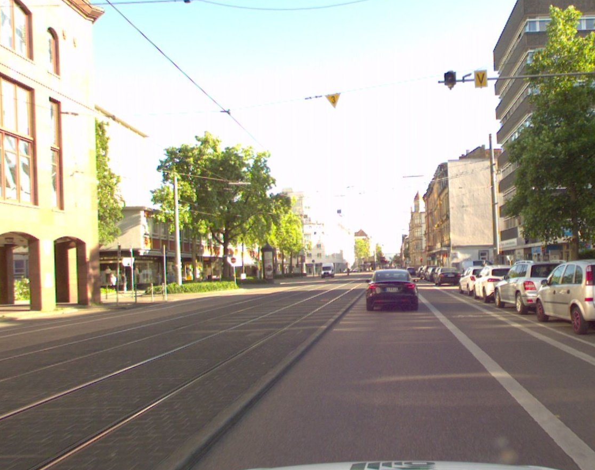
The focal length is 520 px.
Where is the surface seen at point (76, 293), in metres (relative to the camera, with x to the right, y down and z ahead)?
(-12.85, 3.62, 34.01)

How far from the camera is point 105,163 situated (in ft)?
166

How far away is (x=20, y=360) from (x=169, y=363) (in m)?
3.62

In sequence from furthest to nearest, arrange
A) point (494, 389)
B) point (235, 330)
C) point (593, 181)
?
point (593, 181) → point (235, 330) → point (494, 389)

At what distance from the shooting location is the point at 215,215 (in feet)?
207

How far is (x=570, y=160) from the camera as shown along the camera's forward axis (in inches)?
954

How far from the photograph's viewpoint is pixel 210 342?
1165 centimetres

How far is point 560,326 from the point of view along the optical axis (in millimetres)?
11435

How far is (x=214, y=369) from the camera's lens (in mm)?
8602

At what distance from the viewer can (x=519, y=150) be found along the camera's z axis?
25874 millimetres

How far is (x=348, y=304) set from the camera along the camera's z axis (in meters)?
19.8

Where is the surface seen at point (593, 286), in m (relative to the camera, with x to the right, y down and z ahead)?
(6.26, 1.06, 10.00)

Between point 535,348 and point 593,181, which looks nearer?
point 535,348

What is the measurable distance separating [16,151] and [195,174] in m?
30.2

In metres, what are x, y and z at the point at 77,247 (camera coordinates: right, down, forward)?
(-11.33, 0.76, 30.34)

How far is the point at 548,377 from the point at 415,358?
244 centimetres

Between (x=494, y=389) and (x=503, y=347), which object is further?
(x=503, y=347)

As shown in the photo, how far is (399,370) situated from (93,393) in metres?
4.24

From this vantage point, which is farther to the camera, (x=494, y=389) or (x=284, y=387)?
(x=284, y=387)

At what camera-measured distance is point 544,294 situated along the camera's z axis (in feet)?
41.4

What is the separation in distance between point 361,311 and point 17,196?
17290mm

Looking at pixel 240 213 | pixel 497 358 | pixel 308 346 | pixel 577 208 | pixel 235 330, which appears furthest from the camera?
pixel 240 213

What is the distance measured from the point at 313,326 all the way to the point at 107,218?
40572mm
